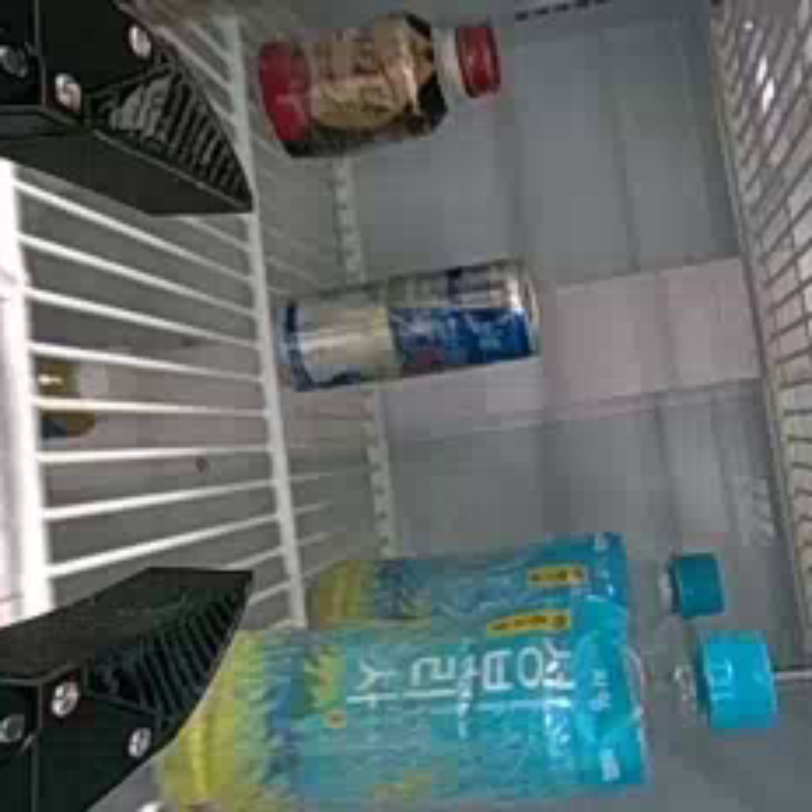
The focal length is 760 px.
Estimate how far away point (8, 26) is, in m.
0.107
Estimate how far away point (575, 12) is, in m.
0.528
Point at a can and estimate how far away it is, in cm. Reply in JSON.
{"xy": [432, 323], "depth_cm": 37.5}
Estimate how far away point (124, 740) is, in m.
0.125
